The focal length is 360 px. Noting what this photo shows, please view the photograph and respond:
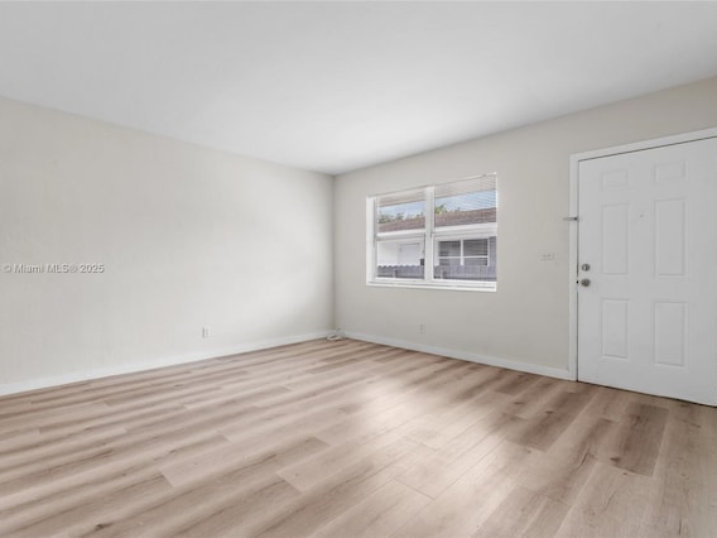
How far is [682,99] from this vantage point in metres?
3.17

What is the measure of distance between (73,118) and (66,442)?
3.03 meters

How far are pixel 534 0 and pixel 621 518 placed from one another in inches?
106

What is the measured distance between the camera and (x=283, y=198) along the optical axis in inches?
211

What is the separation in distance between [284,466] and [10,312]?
302cm

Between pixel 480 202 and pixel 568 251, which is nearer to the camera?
pixel 568 251

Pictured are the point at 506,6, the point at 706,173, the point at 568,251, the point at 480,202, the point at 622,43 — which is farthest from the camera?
the point at 480,202

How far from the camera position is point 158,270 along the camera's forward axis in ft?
13.4

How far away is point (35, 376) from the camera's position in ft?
10.8

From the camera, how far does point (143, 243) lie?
156 inches

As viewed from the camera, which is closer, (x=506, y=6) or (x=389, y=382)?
(x=506, y=6)

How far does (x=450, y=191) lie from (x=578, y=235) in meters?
1.63

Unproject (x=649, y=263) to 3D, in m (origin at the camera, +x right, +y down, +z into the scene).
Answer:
(2.55, -0.05, 3.30)

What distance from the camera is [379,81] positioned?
118 inches

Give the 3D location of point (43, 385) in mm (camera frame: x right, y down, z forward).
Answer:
(-2958, 1095, 3314)

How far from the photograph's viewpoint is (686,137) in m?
3.14

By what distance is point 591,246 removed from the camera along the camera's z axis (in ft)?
11.8

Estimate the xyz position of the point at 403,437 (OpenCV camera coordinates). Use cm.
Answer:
(30, 112, 244)

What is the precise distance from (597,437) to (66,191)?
4.94 metres

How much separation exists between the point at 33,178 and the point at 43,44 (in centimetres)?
142

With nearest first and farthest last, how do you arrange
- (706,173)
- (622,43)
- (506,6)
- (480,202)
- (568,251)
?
1. (506,6)
2. (622,43)
3. (706,173)
4. (568,251)
5. (480,202)

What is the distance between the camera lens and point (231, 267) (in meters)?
4.76

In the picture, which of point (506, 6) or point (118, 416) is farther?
point (118, 416)
